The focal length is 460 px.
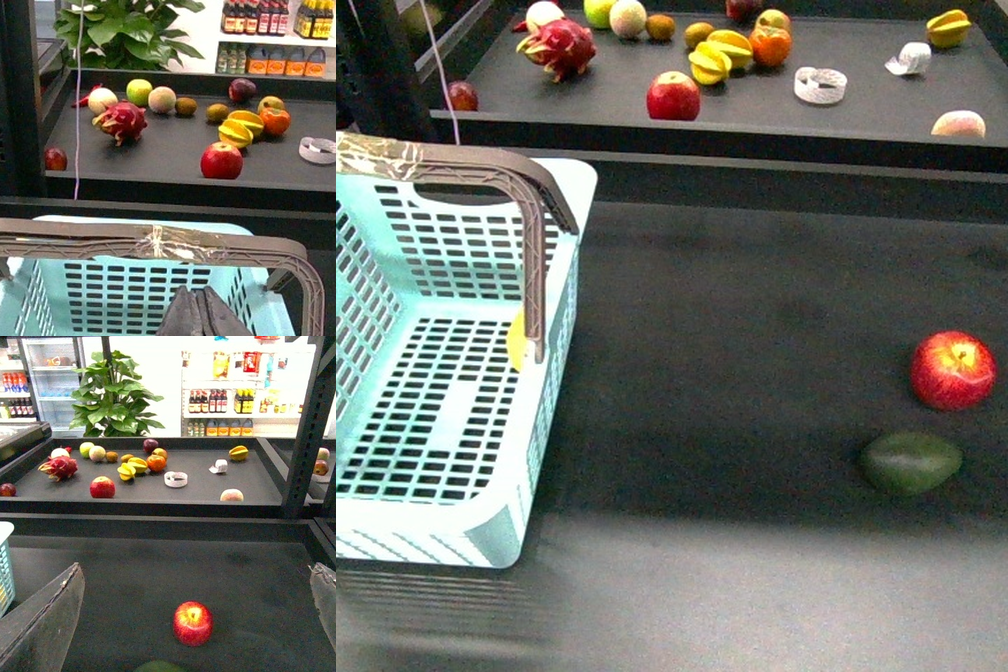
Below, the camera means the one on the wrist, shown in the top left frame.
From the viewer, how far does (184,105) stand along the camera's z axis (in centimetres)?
144.8

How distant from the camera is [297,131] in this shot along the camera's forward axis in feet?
4.647

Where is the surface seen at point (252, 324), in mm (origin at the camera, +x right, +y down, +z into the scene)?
(90, 168, 483)

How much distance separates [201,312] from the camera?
85 millimetres

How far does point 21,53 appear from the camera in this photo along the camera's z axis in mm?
752

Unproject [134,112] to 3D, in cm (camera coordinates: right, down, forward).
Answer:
(-9.0, -14.4, 121.9)

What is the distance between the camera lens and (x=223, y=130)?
1278 millimetres

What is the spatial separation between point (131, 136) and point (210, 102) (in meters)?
0.438

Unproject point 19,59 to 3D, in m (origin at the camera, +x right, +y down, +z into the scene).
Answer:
(-0.242, -0.176, 0.756)

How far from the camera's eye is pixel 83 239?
34.8 centimetres

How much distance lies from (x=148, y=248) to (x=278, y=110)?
111.2cm

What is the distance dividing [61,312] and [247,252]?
351mm

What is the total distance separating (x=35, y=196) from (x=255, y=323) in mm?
544

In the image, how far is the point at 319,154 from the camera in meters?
1.242

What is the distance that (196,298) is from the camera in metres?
0.090

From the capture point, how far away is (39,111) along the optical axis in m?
0.831
